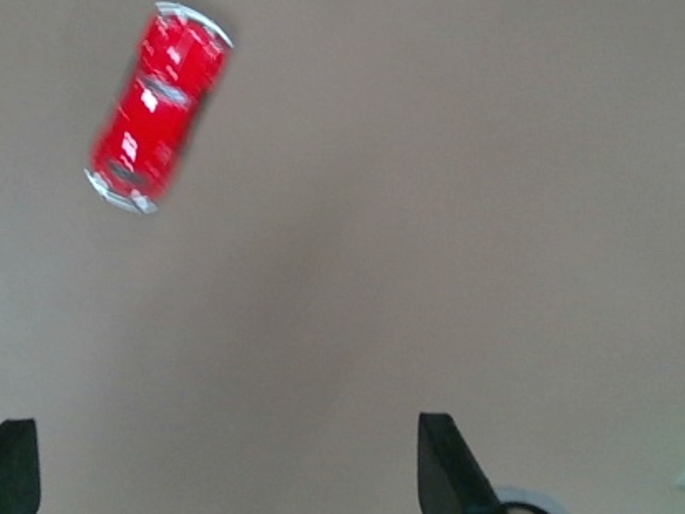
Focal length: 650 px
Operator: how far are the fingertips from the red beetle toy at (x=184, y=50)? Reply in plain English.
Robot: Distance from the fingertips to the red beetle toy at (x=184, y=50): 9.5in.
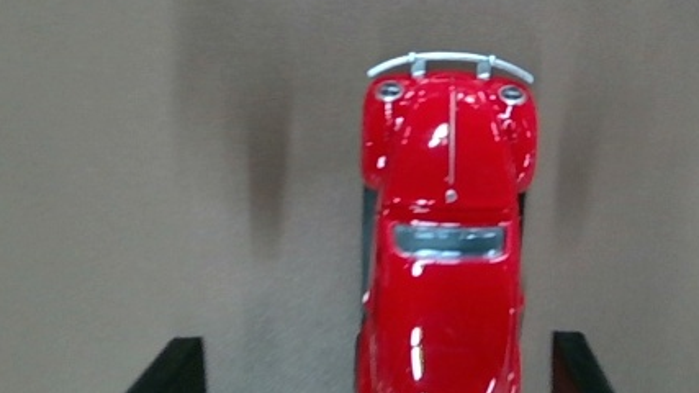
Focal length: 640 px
Operator: how far are the fingertips from the toy at (x=446, y=133)? Reply in plain English.
Robot: Distance from the fingertips to the toy at (x=446, y=133): 2.4in.
